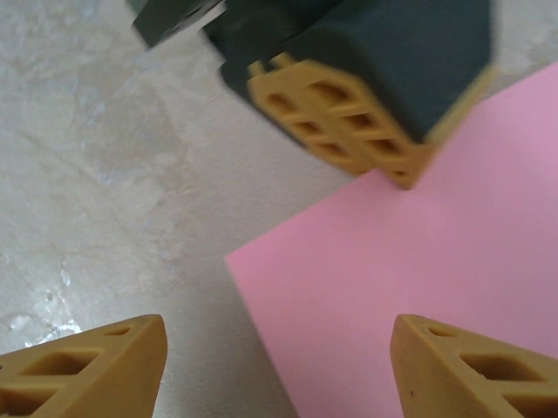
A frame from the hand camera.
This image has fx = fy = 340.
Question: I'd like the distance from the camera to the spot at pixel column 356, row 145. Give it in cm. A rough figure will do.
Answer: 10 cm

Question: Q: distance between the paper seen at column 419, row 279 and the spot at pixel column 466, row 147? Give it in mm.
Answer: 62 mm

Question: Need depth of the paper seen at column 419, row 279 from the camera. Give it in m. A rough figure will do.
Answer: 0.12 m

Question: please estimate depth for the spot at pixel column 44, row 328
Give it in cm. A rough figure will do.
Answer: 13 cm

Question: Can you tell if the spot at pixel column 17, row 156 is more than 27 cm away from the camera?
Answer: Nope

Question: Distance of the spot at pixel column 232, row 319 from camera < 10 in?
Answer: Yep

